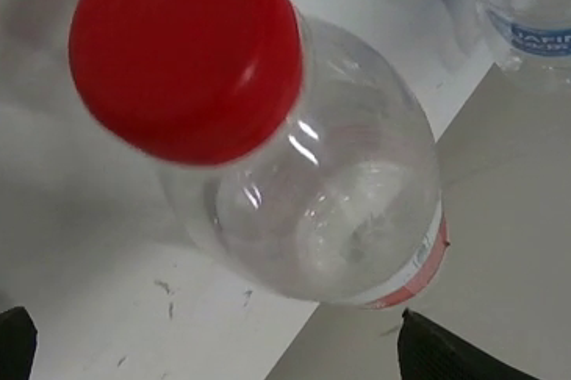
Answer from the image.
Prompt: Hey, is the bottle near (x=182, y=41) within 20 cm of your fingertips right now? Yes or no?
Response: yes

